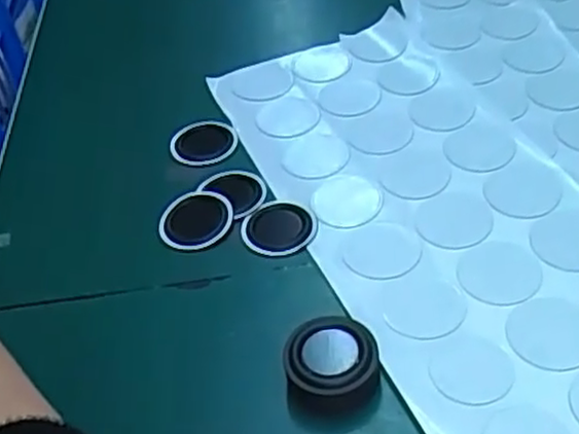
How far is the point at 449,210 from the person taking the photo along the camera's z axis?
1.219 ft

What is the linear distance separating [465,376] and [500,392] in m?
0.016

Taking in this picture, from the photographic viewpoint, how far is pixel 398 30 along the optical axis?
47.7 cm

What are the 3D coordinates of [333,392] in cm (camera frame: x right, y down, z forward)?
(1.8, 7.0, 29.4)

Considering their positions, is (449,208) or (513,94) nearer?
(449,208)

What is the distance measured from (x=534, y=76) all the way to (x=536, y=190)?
101 millimetres

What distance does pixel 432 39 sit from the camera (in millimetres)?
472

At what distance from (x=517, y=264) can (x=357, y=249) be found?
0.078m

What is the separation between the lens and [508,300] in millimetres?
328

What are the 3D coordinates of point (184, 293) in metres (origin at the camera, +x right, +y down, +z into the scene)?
(-0.051, 0.037, 0.362)

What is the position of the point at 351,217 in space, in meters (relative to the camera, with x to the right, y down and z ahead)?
(0.032, 0.000, 0.379)

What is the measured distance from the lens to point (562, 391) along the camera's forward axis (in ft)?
0.953

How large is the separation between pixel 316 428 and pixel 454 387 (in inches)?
2.32

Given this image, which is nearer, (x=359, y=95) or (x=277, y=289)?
(x=277, y=289)

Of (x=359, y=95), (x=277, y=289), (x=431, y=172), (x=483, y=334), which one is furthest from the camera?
(x=359, y=95)

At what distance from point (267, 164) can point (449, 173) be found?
0.100 meters

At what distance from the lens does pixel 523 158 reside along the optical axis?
0.390m

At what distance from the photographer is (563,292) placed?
32.7cm

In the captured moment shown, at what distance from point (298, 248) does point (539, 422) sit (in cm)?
14.3

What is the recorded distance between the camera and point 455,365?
0.307m

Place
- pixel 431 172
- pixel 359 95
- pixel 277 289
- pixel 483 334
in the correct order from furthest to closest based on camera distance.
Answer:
pixel 359 95, pixel 431 172, pixel 277 289, pixel 483 334

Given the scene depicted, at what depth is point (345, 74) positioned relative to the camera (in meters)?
0.456
